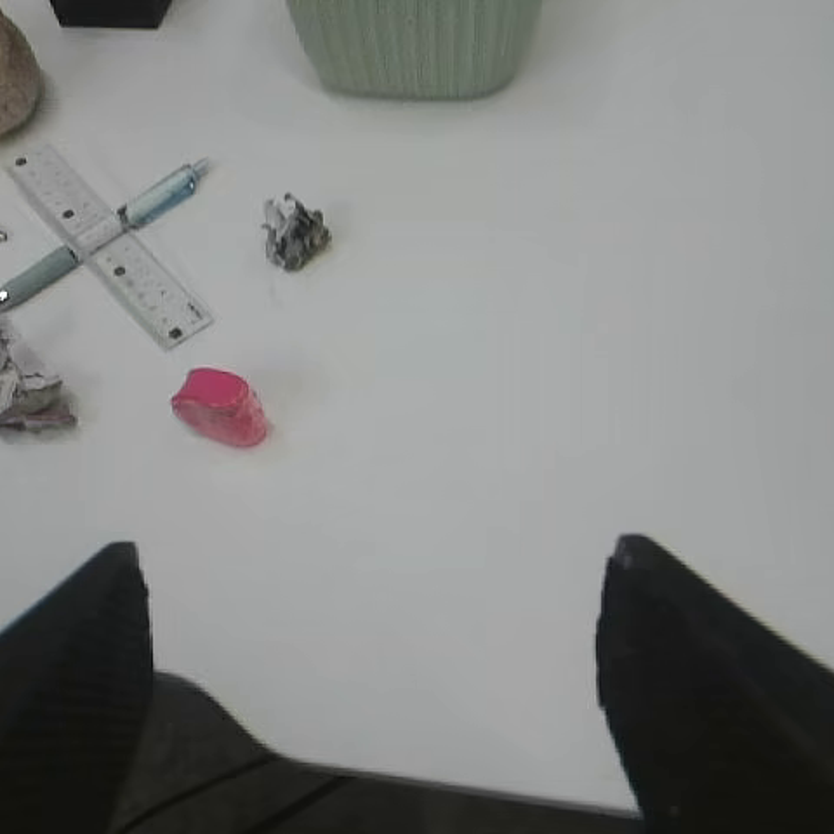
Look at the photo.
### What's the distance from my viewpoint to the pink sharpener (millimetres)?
358

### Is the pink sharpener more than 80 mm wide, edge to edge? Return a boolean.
False

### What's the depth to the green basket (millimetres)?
477

